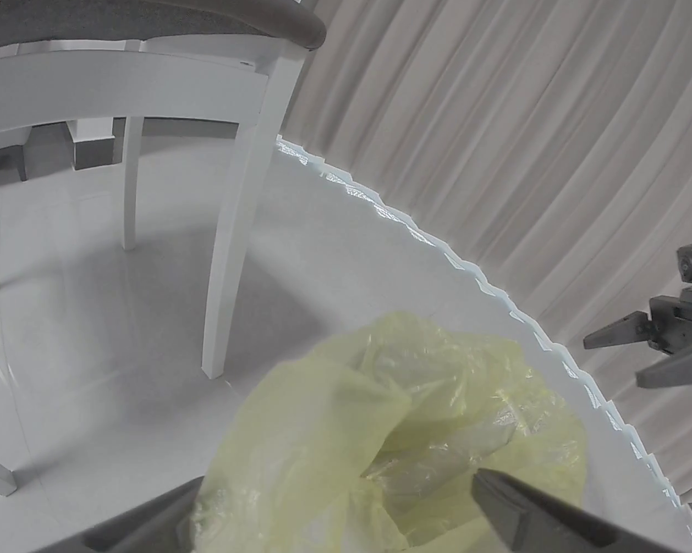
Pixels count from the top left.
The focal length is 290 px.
Distance from camera to the spot at pixel (410, 256): does it exceed 30 inches? (yes/no)
=> Yes.
For this image, is the camera closer to the spot at pixel (166, 280) or not, when compared with the spot at pixel (183, 213)? (yes/no)
=> Yes.
Is distance camera to the spot at pixel (383, 245) smaller than 80 inches? (yes/no)
=> Yes.
